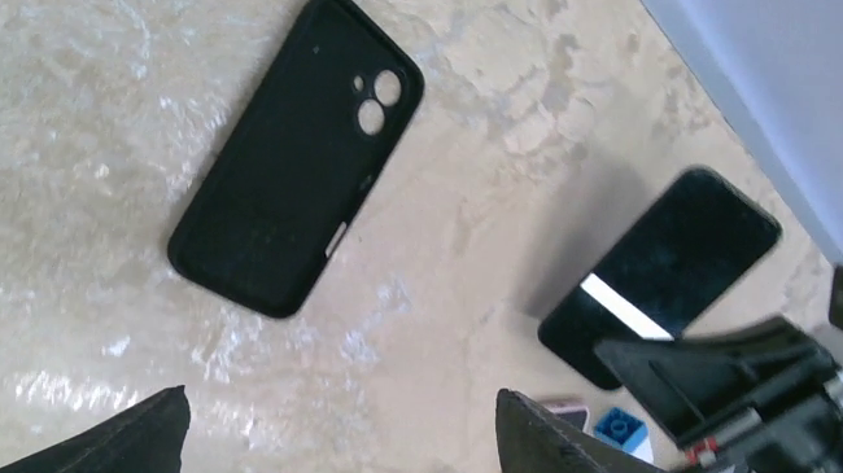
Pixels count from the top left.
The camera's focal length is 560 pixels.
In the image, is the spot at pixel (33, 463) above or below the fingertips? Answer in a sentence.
The spot at pixel (33, 463) appears below the fingertips in the image.
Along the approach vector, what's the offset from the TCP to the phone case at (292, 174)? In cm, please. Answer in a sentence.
Projected onto the approach axis, the distance from the fingertips to the phone case at (292, 174) comes to 15 centimetres.
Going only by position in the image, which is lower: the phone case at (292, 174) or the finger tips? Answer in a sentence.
In the image, the finger tips appear lower than the phone case at (292, 174).
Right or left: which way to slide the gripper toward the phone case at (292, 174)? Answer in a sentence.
Horizontally, the phone case at (292, 174) is offset from the gripper to the left.
